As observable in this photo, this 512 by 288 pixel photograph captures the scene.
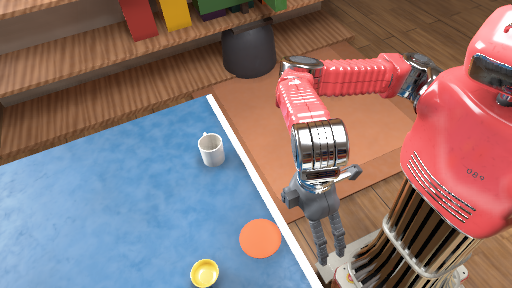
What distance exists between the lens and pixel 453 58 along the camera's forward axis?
9.131 feet

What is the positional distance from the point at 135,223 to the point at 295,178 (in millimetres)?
732

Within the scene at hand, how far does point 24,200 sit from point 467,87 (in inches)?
55.43

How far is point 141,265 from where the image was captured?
101.9cm

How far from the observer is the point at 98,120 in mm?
2525

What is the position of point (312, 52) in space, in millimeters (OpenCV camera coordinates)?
(490, -793, 2936)

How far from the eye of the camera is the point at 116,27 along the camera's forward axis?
2554 mm

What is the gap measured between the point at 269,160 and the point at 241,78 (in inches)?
34.97

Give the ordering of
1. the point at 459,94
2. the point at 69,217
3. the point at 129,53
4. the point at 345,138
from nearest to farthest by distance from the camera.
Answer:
the point at 345,138 → the point at 459,94 → the point at 69,217 → the point at 129,53

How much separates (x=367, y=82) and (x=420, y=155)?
256 mm

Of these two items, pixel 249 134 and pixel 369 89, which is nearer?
pixel 369 89

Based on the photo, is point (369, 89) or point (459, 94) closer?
point (459, 94)

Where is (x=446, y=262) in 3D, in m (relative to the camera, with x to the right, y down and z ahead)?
(0.585, 0.364, 1.040)

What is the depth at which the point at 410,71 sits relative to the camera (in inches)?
34.27

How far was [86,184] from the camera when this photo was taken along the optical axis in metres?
1.235

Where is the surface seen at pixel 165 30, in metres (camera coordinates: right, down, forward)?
(-0.661, -0.829, 2.474)

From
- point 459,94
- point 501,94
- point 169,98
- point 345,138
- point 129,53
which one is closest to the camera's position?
point 345,138

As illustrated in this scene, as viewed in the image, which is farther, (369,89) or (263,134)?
(263,134)

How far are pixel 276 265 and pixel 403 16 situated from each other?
3.082 m

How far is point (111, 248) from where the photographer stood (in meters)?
1.062

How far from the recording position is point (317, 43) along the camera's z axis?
297.7cm

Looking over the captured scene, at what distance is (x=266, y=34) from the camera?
8.470 feet

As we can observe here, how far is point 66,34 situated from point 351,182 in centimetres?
232.7
